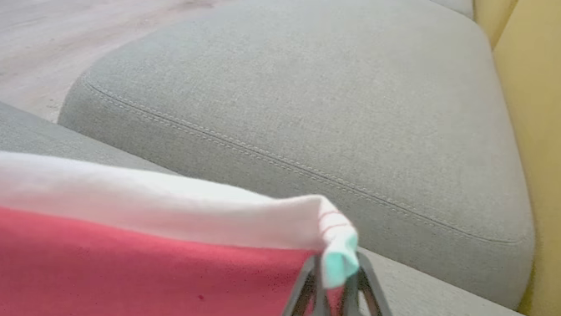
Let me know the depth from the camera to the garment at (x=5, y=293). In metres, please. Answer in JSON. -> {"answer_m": 0.173}
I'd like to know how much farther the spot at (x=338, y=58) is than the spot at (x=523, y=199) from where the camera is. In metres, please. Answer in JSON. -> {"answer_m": 0.137}
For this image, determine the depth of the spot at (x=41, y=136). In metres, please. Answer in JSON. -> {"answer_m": 0.322}
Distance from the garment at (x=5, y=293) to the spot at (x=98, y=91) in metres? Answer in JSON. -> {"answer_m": 0.328}
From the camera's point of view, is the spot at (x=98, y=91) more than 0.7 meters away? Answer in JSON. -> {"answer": false}
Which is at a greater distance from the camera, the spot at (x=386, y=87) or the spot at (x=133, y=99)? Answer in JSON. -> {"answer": "spot at (x=386, y=87)"}
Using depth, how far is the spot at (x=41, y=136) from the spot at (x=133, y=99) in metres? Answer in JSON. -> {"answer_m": 0.147}
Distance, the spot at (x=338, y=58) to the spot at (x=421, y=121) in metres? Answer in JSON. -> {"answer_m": 0.152}
